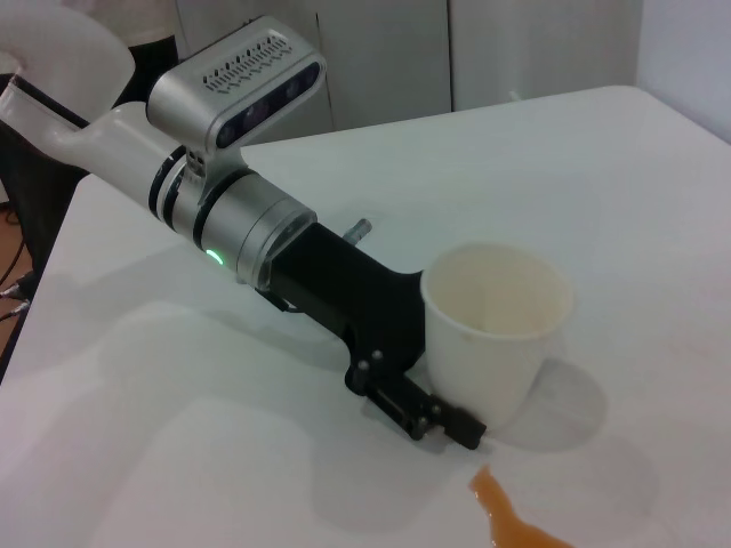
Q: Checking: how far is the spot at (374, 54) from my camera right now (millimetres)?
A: 1428 millimetres
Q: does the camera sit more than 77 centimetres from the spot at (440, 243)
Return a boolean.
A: false
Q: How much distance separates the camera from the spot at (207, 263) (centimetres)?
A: 54.3 centimetres
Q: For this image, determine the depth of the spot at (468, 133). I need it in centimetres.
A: 71.2 centimetres
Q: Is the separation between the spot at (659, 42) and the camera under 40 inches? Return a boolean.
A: true
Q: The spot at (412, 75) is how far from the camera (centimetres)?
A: 146.1 centimetres
